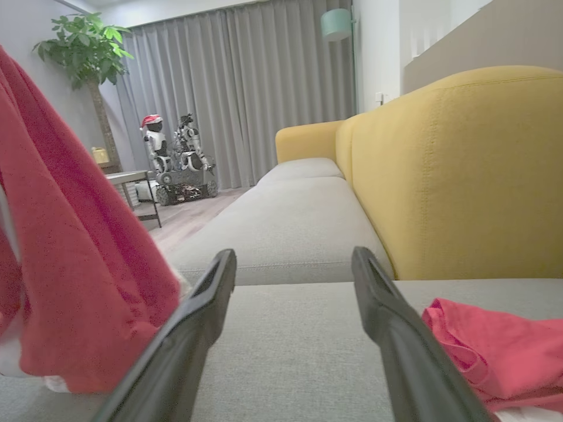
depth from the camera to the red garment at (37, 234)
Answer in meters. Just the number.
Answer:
0.219
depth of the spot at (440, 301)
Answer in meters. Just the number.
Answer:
0.256
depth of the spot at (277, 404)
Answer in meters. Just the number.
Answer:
0.232
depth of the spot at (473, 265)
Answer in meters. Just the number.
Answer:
0.515
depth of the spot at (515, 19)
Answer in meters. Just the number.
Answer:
0.677
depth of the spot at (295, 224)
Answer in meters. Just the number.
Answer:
0.775
